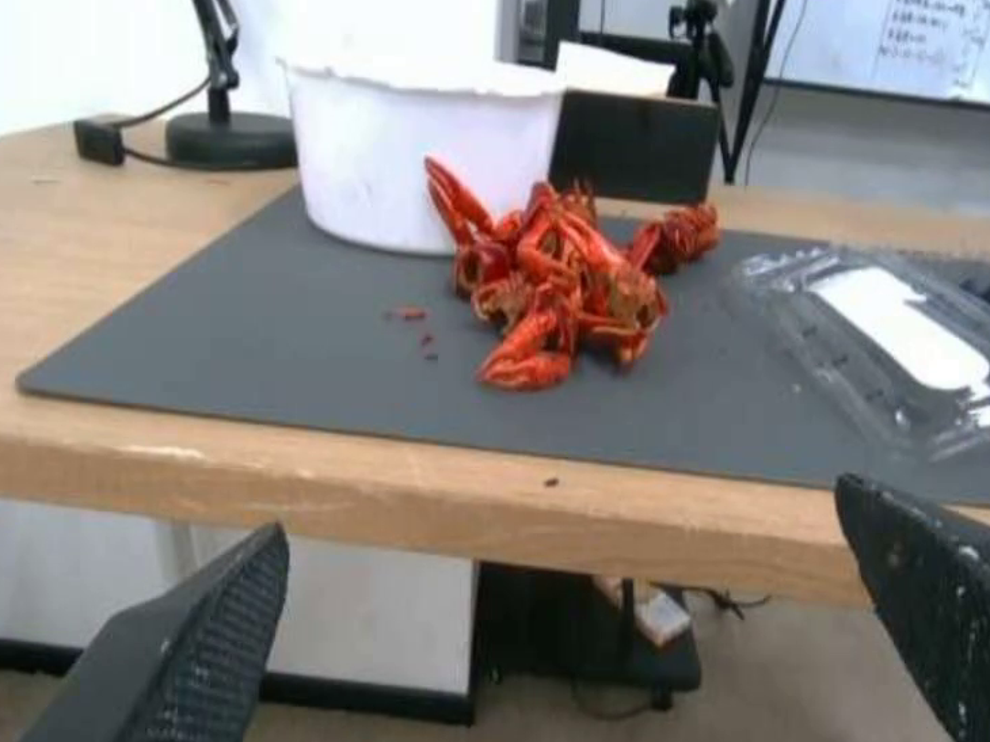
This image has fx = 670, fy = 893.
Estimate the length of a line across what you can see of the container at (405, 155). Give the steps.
Real size ≈ 17.9 cm
Opposite edges: (299, 155), (550, 157)
Size in the image = √((550 − 299)² + (157 − 155)²) = 251 px
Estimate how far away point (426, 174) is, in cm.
43.9
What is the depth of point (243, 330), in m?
0.349
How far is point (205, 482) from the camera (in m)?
0.256
